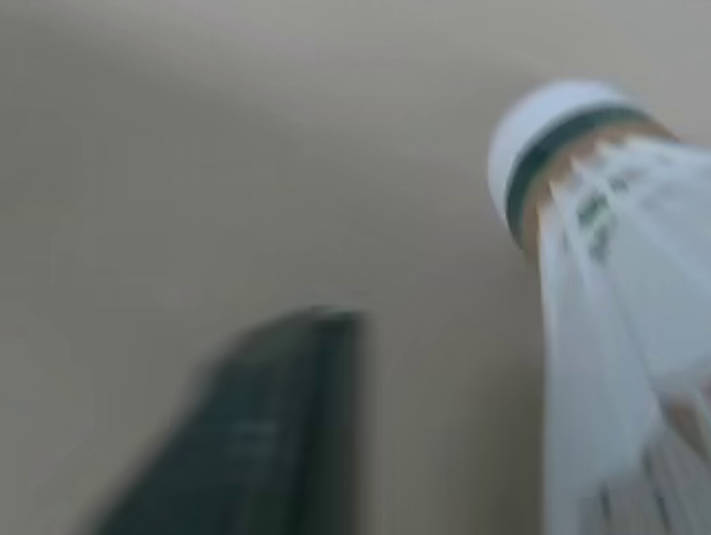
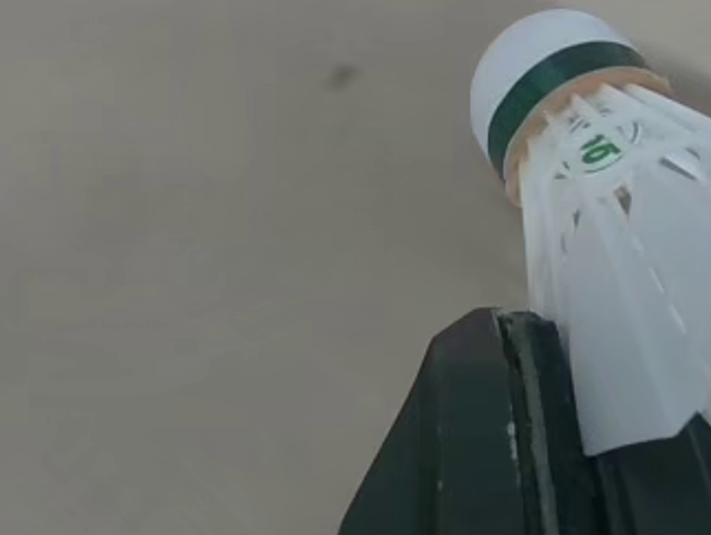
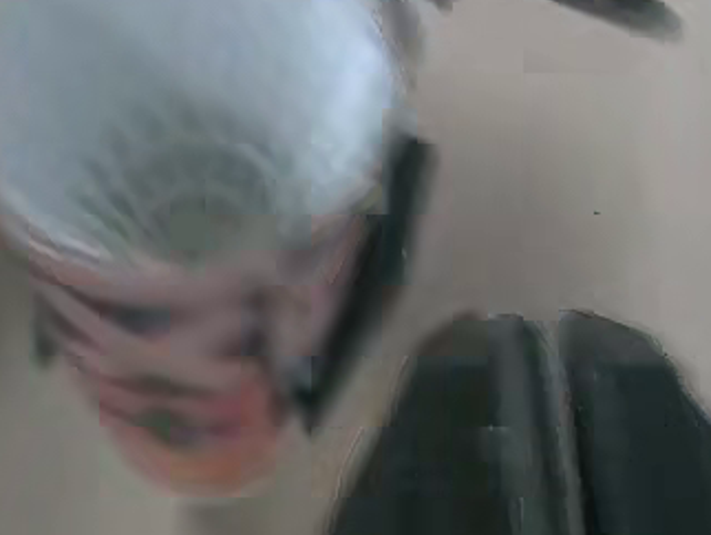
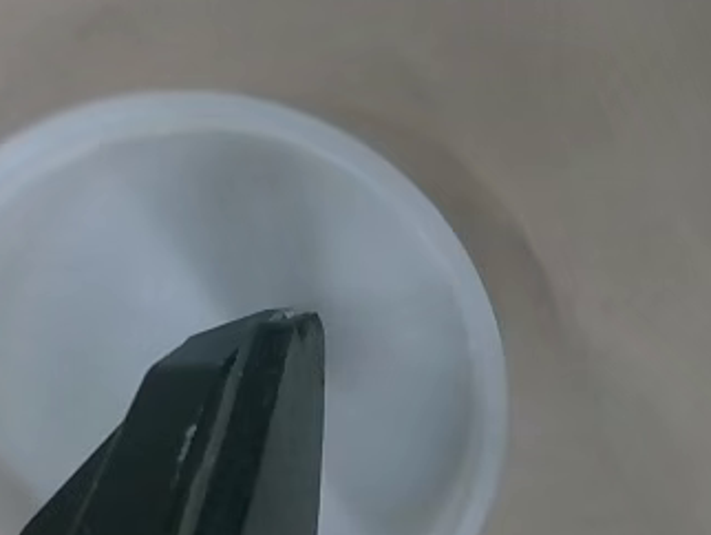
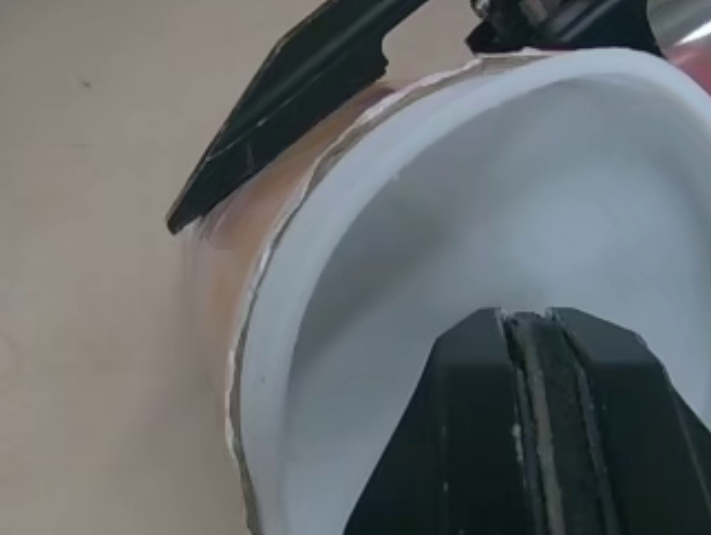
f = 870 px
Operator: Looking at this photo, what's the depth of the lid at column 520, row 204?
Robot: ~4.1 inches.
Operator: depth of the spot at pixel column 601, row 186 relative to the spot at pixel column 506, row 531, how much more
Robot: ~1.7 inches.
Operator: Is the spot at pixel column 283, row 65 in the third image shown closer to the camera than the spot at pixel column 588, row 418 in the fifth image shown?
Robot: No.
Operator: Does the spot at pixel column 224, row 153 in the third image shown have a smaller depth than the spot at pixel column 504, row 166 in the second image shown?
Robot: No.
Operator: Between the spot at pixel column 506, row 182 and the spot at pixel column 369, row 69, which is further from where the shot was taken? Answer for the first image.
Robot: The spot at pixel column 369, row 69.
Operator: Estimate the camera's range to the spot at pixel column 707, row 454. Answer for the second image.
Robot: ~2.5 inches.
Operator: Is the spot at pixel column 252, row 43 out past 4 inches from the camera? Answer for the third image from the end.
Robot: Yes.
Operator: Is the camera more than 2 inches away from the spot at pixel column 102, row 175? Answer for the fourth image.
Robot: Yes.
